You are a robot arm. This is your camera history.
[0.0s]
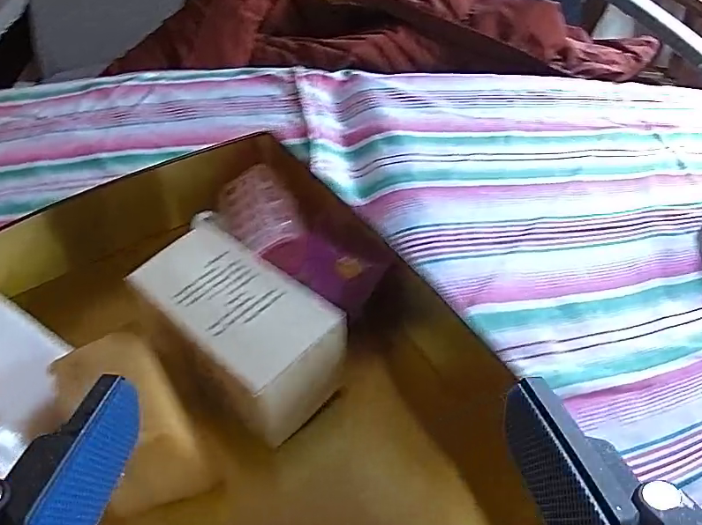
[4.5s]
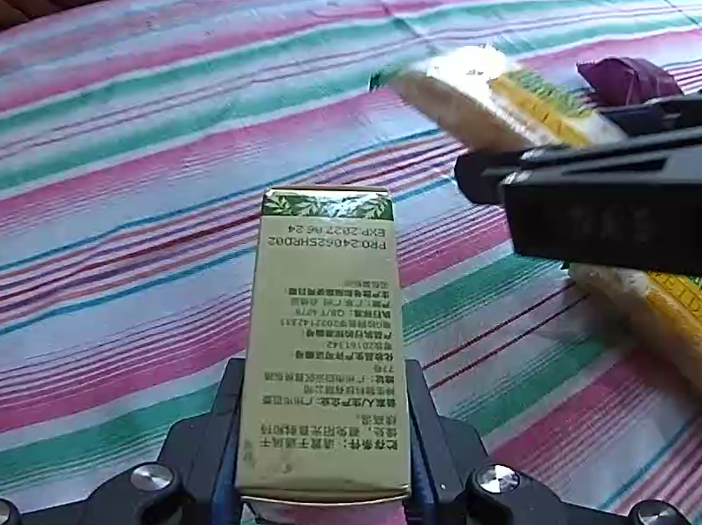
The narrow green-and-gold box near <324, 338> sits 4.0in from the camera.
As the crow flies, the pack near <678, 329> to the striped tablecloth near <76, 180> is 10.3in.
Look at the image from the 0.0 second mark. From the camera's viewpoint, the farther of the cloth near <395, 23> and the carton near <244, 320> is the cloth.
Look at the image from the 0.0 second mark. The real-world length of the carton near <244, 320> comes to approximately 4.3in.
